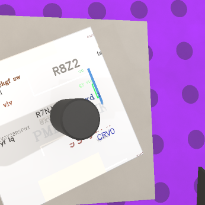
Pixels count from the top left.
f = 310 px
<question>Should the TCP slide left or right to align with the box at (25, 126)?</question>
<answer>left</answer>
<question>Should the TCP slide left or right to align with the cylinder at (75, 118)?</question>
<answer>right</answer>
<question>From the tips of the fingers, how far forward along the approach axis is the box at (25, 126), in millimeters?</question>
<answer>146</answer>
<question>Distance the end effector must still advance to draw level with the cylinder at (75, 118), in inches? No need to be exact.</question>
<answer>4</answer>
